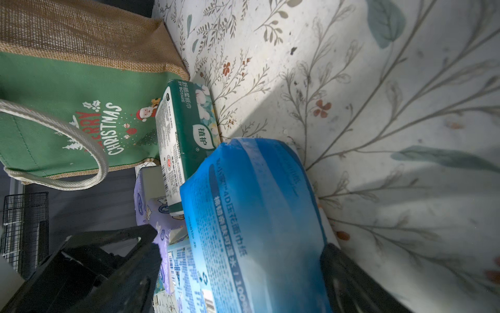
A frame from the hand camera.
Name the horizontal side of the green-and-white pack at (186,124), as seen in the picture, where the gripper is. right
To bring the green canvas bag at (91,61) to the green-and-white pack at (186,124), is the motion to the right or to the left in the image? right
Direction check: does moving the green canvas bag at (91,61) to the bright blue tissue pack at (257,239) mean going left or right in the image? right
